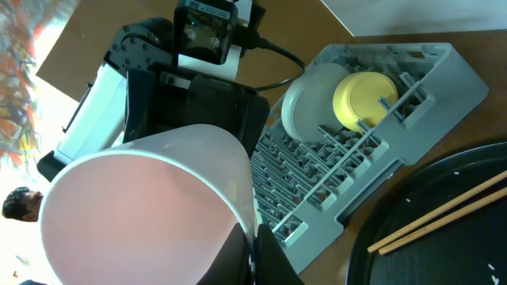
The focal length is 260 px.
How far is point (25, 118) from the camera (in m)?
2.19
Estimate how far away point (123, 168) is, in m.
0.12
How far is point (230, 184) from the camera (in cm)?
8.9
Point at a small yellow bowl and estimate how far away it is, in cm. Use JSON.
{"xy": [365, 86], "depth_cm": 46.1}
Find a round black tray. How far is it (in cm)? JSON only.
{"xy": [446, 258], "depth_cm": 30.7}
